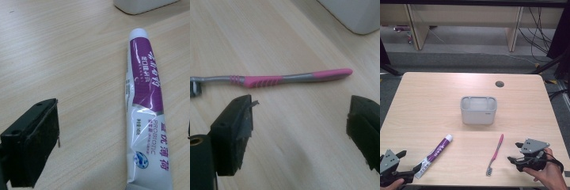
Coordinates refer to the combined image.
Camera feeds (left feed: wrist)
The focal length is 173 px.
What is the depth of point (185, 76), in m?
0.21
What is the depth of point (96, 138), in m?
0.16
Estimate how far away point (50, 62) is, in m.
0.23
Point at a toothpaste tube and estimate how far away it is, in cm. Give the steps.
Position in the image: (145, 107)
Edge pixels: (126, 109), (163, 109)
Size in the image = 163 - 126 = 37 px
True size ≈ 3.4 cm
Depth = focal length · true size / size in the image = 173 · 3.4 / 37 = 15.9 cm
